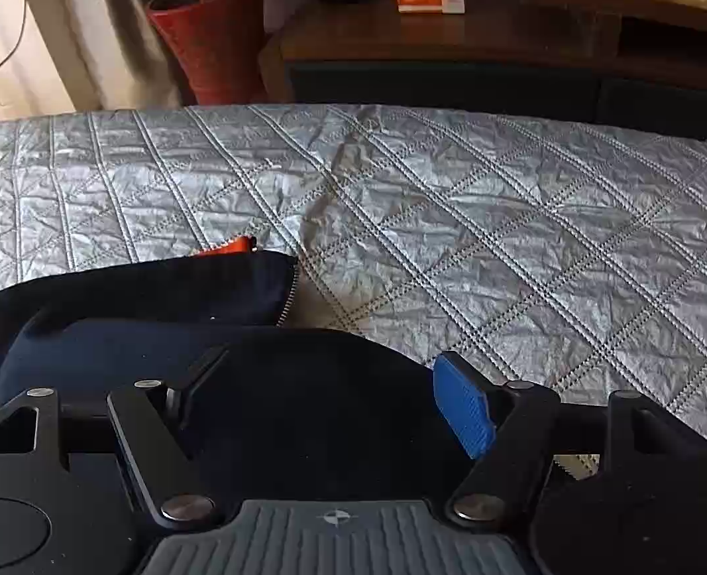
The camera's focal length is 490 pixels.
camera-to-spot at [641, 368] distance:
9.3 inches
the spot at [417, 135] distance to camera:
14.7 inches
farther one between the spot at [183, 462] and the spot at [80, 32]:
the spot at [80, 32]
